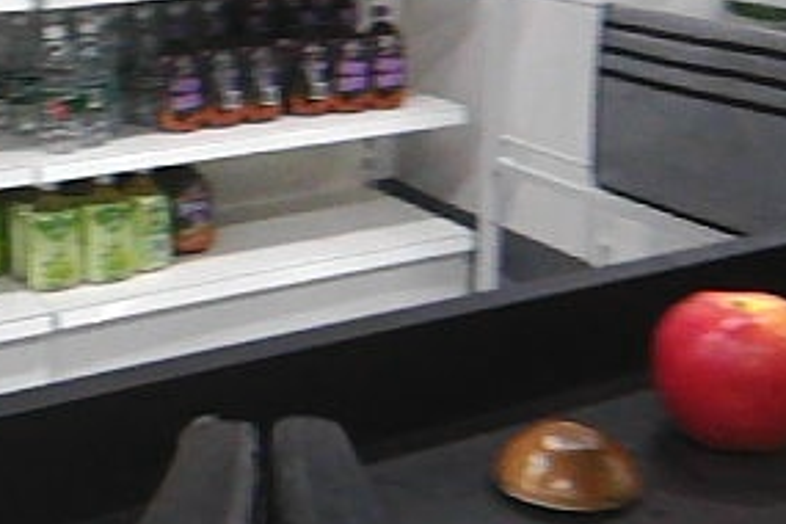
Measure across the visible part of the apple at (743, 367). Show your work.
Physical size ≈ 8.8 cm
Opposite edges: (743, 293), (743, 450)
Size in the image = 450 − 293 = 157 px
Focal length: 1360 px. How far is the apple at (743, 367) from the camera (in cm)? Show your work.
Distance = focal length × physical size / size in the image = 1360 × 8.8 / 157 = 76.2 cm
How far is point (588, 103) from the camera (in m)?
2.363
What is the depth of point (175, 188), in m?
2.598
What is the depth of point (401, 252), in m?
2.709
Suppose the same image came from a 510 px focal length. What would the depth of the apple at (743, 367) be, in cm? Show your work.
Distance = focal length × physical size / size in the image = 510 × 8.8 / 157 = 28.6 cm
